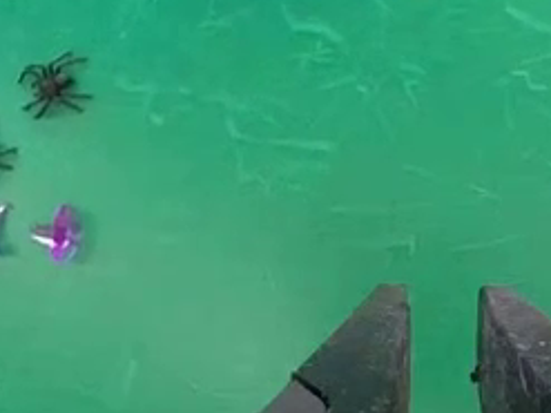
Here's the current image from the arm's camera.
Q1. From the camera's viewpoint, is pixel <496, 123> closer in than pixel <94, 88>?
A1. Yes

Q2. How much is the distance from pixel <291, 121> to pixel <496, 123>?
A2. 0.085 m

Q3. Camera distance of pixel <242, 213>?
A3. 0.309 m

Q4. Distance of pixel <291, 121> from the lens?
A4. 0.308 m

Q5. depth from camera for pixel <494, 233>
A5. 0.281 m

